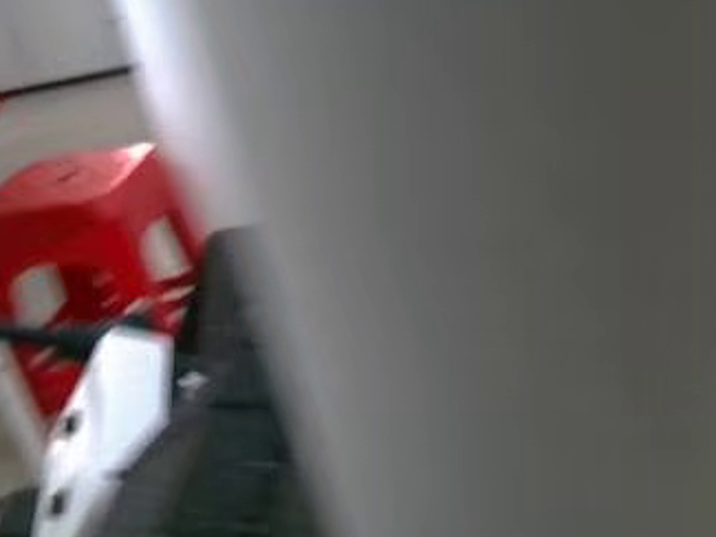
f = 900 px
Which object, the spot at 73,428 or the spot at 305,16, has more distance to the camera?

spot at 73,428

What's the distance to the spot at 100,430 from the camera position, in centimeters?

22.3

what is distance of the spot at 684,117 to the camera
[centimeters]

4.3

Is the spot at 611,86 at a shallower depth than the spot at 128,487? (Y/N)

Y

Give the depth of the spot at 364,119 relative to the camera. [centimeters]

5.0

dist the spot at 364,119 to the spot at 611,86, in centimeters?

1.4

